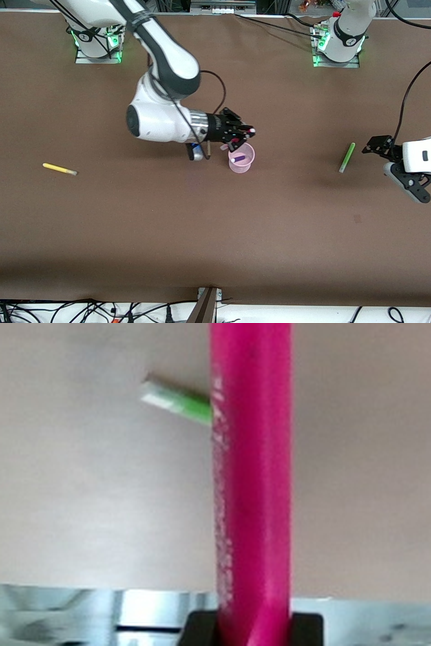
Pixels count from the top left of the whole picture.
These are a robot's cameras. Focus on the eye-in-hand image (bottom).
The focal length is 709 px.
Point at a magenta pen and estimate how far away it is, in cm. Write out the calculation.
Pixel: (251, 414)
Edge pixels: (210, 382), (291, 382)
Size in pixels = 291 - 210 = 81 px
Real size: about 1.5 cm
Distance = focal length * real size / size in pixels = 709 * 1.5 / 81 = 13.1 cm
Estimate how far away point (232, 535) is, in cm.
13.6
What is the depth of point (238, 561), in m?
0.137
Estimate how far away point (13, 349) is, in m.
0.521
